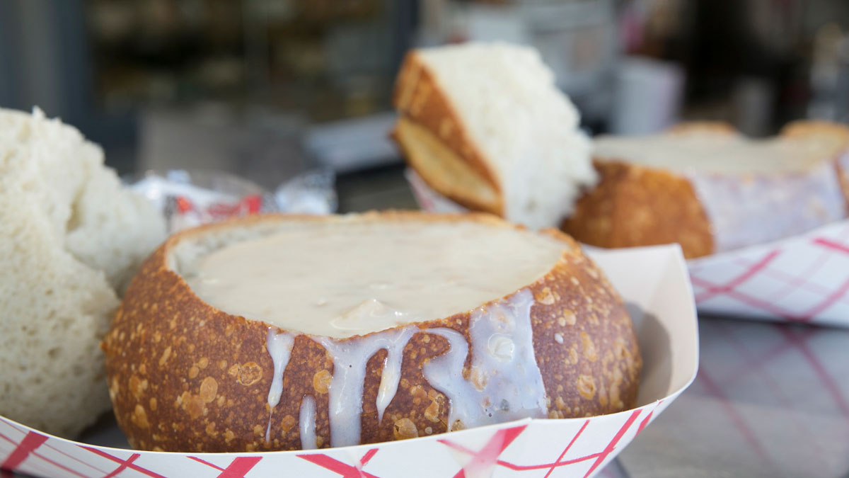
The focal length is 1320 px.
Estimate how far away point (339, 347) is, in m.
0.341
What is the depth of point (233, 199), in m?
0.501
